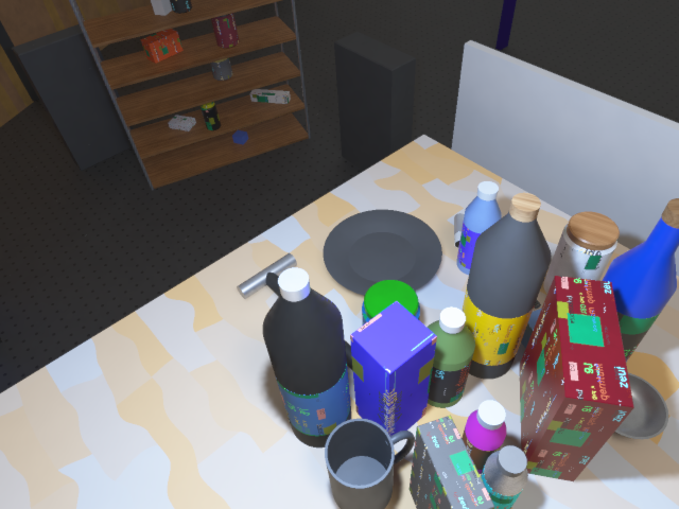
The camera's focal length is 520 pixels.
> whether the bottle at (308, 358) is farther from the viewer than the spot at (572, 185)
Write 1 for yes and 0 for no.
0
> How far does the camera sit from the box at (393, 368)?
around 0.553 m
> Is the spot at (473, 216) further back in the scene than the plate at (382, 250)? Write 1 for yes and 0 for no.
0
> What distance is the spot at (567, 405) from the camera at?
around 0.520 m
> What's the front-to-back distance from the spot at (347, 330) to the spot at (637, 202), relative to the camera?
around 0.158 m
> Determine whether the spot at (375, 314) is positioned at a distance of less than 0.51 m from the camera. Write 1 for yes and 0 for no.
0
